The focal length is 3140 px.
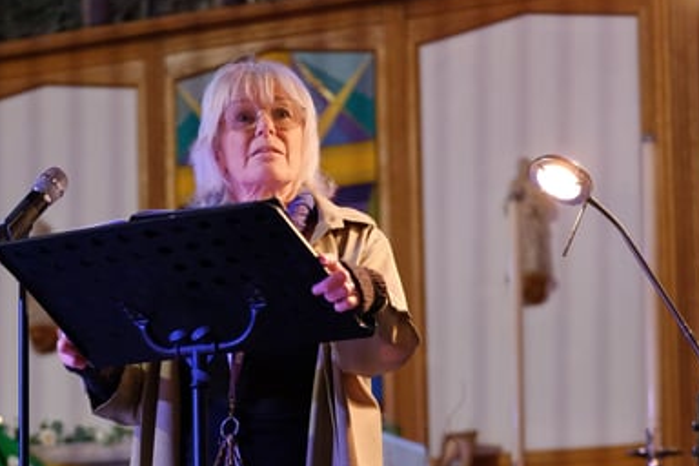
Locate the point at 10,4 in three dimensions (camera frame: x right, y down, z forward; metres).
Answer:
(-1.24, -0.83, 11.45)

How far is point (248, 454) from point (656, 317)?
12.0 feet

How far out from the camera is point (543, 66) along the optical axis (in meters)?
9.84

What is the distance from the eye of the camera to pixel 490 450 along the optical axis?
31.7 feet

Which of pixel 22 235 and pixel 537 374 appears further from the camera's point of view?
pixel 537 374

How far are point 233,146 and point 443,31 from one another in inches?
203

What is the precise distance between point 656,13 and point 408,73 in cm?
92

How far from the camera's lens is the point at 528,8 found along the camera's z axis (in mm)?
9914

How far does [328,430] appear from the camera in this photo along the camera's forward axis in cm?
469

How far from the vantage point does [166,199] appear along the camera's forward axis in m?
10.6

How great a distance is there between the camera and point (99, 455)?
9472 millimetres

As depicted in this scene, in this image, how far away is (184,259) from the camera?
4.24 meters

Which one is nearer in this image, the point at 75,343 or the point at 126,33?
the point at 75,343

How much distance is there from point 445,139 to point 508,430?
100 cm

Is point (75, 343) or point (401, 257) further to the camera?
point (401, 257)

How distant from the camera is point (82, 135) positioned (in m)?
10.9

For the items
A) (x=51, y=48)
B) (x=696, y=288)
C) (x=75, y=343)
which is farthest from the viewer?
(x=51, y=48)

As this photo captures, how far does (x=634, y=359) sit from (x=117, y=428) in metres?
1.79

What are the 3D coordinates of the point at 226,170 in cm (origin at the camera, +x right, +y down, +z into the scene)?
(-20, -10, 504)

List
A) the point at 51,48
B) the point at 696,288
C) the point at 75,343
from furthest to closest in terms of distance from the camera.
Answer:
1. the point at 51,48
2. the point at 696,288
3. the point at 75,343

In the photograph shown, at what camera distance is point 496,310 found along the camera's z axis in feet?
32.2

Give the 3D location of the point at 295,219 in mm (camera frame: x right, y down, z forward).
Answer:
(-83, -21, 4867)

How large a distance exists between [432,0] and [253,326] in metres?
5.87
